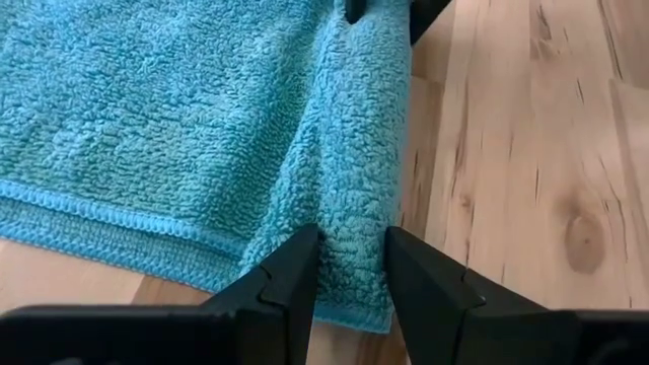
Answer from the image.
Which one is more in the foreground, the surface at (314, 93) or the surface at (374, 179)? surface at (374, 179)
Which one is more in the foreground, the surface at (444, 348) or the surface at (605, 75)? surface at (444, 348)
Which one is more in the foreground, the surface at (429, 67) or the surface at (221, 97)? surface at (221, 97)
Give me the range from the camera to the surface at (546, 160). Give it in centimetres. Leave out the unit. 14.0
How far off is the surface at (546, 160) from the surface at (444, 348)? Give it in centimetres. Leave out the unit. 11.1
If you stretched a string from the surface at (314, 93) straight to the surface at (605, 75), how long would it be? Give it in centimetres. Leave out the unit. 15.7
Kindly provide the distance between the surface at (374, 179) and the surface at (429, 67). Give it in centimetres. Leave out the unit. 7.9
